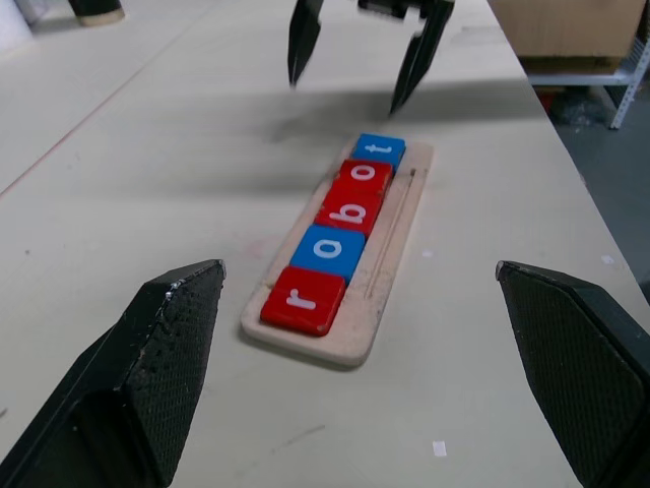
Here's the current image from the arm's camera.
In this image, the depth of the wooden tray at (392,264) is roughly 20.6 centimeters.
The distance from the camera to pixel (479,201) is 23.8 centimeters.
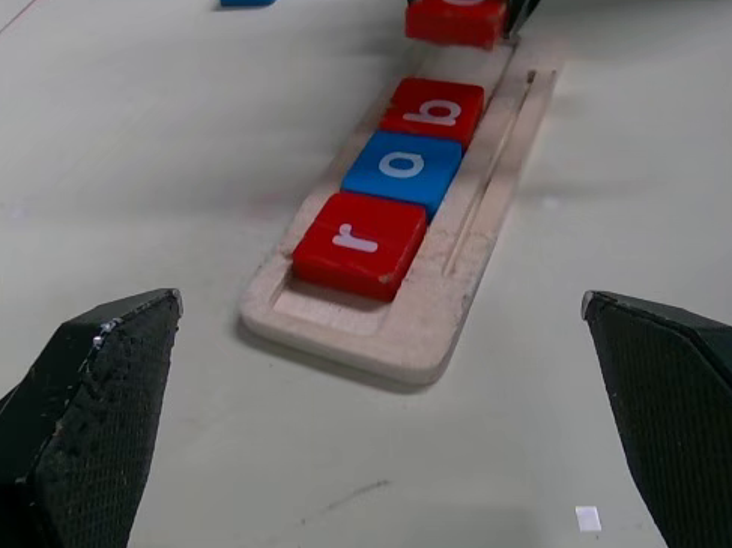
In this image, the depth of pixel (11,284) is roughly 19.9 centimeters.
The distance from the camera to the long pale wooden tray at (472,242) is 18.5 centimeters.
